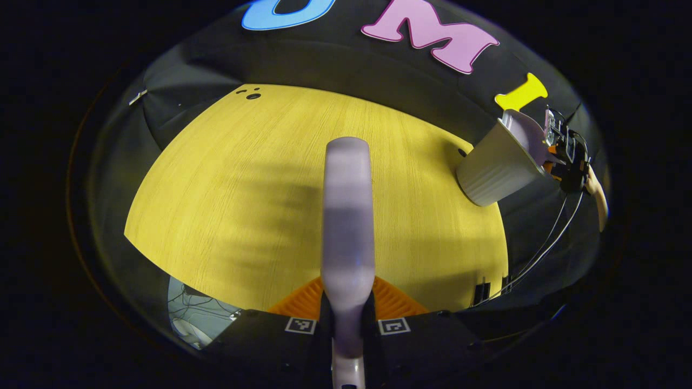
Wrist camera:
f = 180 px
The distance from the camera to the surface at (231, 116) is 38.6 centimetres.
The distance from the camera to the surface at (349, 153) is 13.7 centimetres.
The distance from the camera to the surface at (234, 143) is 34.2 centimetres.
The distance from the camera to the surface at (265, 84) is 51.1 centimetres.
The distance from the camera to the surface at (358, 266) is 10.3 centimetres.
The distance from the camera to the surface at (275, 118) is 41.5 centimetres.
